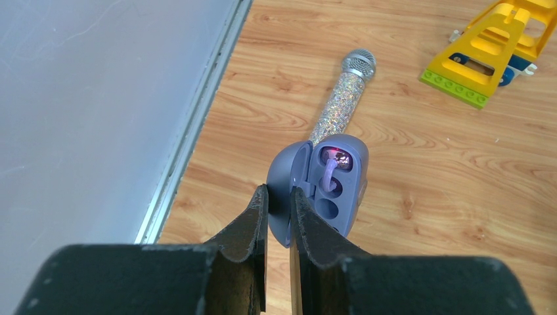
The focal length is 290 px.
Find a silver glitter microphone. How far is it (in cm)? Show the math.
Location: (358, 62)
Edge pixels: (331, 93), (355, 106)
Apparent span = sqrt((355 - 331)^2 + (106 - 93)^2) = 27 px
Actual span: about 3.9 cm
Depth = focal length * actual span / apparent span = 290 * 3.9 / 27 = 41.9 cm
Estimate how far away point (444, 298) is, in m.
0.031
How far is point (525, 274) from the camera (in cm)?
34.0
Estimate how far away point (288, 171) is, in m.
0.133
